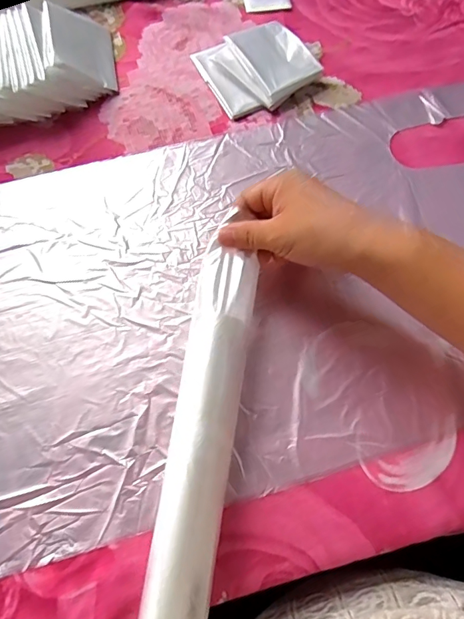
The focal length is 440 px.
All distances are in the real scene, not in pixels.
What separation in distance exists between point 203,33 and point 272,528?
457 mm

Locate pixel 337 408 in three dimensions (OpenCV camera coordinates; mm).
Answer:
(79, 74, 332)

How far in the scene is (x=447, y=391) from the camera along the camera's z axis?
0.34 meters

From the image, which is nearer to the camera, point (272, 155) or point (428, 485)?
point (428, 485)

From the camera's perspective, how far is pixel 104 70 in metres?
0.42

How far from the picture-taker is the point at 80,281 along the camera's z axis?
14.27 inches

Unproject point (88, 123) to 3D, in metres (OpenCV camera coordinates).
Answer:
(-0.134, -0.173, 0.412)

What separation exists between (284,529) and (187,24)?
0.47 metres

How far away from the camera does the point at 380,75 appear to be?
0.43 m

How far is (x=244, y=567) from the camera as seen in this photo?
302 mm

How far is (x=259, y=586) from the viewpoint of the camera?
30.1 cm

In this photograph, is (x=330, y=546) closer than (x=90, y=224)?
Yes

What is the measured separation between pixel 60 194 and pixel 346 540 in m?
0.36

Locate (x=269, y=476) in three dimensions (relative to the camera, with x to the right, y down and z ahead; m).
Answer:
(0.027, 0.119, 0.316)

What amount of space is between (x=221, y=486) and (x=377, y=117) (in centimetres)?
35.4

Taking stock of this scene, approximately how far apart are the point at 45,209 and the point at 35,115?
93 mm

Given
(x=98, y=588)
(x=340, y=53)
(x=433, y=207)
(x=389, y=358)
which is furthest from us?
(x=340, y=53)

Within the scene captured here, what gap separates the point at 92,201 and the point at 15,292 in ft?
0.33

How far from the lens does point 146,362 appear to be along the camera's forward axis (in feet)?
1.13

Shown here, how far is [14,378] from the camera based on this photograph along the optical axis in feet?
1.10

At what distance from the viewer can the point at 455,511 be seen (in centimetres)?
31.4

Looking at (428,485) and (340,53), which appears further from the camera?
(340,53)

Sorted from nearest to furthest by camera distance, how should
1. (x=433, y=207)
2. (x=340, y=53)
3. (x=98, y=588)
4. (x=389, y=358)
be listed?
(x=98, y=588) < (x=389, y=358) < (x=433, y=207) < (x=340, y=53)
